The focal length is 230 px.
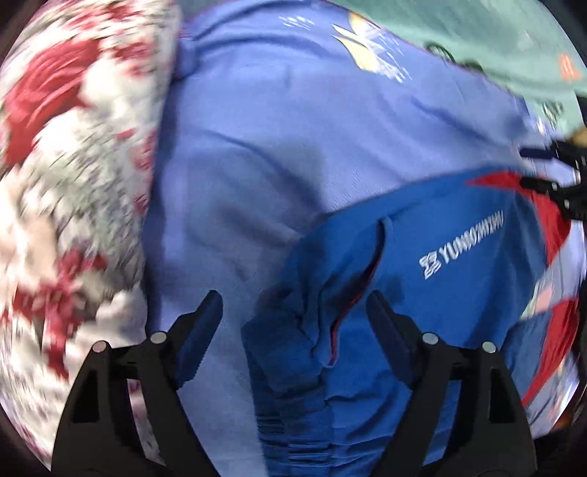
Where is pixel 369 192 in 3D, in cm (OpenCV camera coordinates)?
(6.2, -3.5, 17.1)

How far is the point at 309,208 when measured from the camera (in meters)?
0.170

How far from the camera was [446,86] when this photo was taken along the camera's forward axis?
0.693 feet

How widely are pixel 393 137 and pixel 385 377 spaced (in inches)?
8.28

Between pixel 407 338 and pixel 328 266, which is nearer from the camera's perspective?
pixel 407 338

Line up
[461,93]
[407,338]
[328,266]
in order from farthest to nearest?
1. [461,93]
2. [328,266]
3. [407,338]

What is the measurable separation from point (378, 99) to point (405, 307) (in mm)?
195

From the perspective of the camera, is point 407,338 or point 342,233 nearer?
point 407,338

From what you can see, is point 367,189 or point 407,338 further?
point 367,189

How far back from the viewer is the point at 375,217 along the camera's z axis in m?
0.161

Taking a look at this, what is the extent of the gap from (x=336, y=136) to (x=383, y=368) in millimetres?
197

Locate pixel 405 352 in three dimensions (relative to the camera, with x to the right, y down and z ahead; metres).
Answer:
(0.043, 0.044, 0.070)

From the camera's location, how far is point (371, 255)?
6.22 inches

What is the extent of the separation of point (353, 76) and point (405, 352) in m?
0.245

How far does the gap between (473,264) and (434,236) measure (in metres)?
0.062

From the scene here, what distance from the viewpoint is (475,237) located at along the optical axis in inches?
6.76

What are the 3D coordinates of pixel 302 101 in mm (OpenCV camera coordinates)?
(9, -123, 181)

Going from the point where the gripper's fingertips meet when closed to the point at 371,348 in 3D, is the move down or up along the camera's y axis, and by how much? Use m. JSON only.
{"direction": "down", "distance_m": 0.052}

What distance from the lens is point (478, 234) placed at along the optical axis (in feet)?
0.566

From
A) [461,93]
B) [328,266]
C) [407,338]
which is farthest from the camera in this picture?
[461,93]

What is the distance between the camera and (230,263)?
0.546 ft

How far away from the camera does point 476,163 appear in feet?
0.605

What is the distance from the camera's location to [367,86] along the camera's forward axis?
187 millimetres

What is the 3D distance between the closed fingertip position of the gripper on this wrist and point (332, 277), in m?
0.036

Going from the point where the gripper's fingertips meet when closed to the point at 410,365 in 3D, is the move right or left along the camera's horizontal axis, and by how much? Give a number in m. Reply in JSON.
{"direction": "right", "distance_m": 0.043}

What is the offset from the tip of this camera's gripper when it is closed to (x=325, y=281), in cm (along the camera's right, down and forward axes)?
(2.3, -0.3, 2.0)

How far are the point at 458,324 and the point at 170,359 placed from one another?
227 mm
